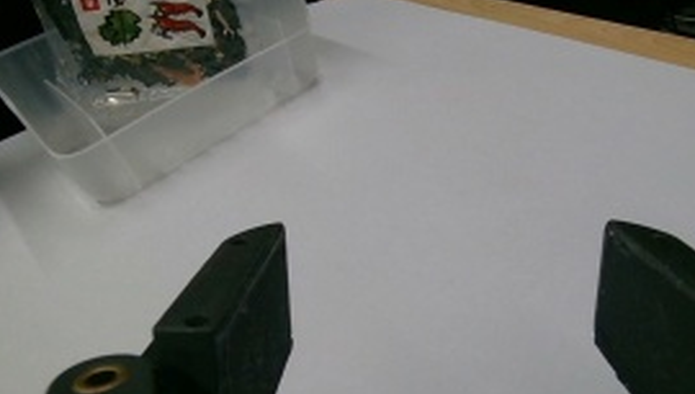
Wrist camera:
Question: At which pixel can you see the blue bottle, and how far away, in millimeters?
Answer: I can't tell, because I don't see any blue bottle.

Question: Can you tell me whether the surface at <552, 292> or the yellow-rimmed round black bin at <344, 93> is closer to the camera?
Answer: This image doesn't seem to have a yellow-rimmed round black bin in it.

